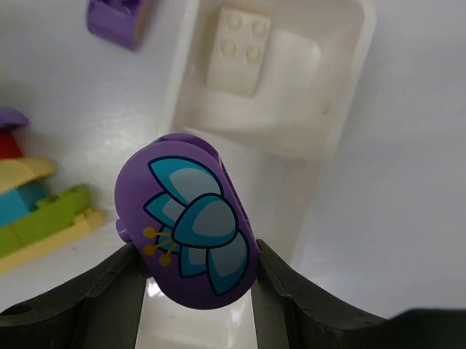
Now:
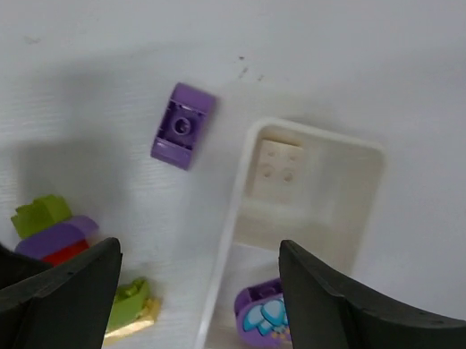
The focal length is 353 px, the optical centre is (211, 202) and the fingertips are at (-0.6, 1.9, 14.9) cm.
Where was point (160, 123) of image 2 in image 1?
out of view
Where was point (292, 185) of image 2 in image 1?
[256, 67]
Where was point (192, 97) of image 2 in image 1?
out of view
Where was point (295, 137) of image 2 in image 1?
[262, 3]
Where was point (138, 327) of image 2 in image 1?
[71, 235]
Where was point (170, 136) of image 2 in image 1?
out of view
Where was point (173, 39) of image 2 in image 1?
out of view
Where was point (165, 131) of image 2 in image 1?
out of view
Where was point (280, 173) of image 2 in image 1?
[242, 51]
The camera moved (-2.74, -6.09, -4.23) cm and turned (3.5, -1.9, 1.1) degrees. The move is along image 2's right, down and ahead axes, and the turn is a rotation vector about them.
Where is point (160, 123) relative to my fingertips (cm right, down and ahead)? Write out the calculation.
Same point in image 1: out of view, so can't triangulate
Depth by eye: about 26.2 cm
Right of the camera = (x - centre x) * depth / focal length = (160 - 211) * 26.2 / 353 = -3.8 cm
Down from the camera = (y - centre y) * depth / focal length = (123 - 202) * 26.2 / 353 = -5.9 cm
From the fingertips = (right, down, depth) - fingertips = (-3.8, -5.9, 26.2) - (-0.6, 1.9, 14.9) = (-3.2, -7.8, 11.3) cm
Between the fingers? no
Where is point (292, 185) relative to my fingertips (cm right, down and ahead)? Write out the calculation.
Same point in image 1: (256, 67)
Lens distortion: small
With the camera's turn undone = (256, 67) rotated by (-3.5, 1.9, -1.1) degrees = (265, 90)
Shift in y = 90 - 185 = -95 px
Pixels from centre = 90 - 202 = -112 px
Depth = (focal length * move down - pixels from centre * move ahead) / shift = (353 * (-6.09) - (-112) * (-4.23)) / (-95) = (-2149.77 - 473.76) / (-95) = -2623.53 / (-95) = 27.6 cm
Right of the camera = (x - centre x) * depth / focal length = (292 - 211) * 27.6 / 353 = 6.3 cm
Down from the camera = (y - centre y) * depth / focal length = (185 - 202) * 27.6 / 353 = -1.3 cm
From the fingertips = (right, down, depth) - fingertips = (6.3, -1.3, 27.6) - (-0.6, 1.9, 14.9) = (6.9, -3.2, 12.7) cm
Between the fingers? no
